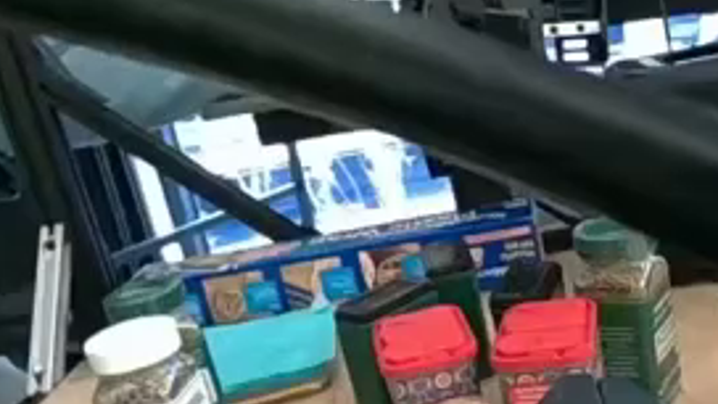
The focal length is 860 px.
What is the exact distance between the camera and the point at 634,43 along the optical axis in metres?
1.063

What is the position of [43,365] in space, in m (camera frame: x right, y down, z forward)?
(-0.250, 0.134, 0.737)

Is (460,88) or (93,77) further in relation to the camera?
(93,77)

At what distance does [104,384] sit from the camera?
0.446 m

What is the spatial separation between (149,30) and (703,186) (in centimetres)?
3.3

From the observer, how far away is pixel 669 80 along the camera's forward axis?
592 mm

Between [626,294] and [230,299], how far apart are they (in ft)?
1.284

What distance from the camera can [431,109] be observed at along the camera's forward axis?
50mm

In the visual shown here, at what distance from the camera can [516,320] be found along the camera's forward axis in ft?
1.355

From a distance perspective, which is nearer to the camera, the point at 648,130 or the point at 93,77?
the point at 648,130

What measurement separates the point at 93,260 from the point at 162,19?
0.768 m

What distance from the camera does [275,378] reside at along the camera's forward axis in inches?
23.18

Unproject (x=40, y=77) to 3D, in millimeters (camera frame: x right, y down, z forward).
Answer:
(-254, -100, 765)

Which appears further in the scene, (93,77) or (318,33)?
(93,77)

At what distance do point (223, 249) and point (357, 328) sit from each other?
1.158 feet

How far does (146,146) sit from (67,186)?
0.074 meters

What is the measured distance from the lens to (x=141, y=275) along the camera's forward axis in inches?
28.64

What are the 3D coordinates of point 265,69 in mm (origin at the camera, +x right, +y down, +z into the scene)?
(-5, -8, 53)

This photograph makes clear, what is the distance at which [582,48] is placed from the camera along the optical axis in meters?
0.615

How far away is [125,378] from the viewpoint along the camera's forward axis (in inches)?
17.37
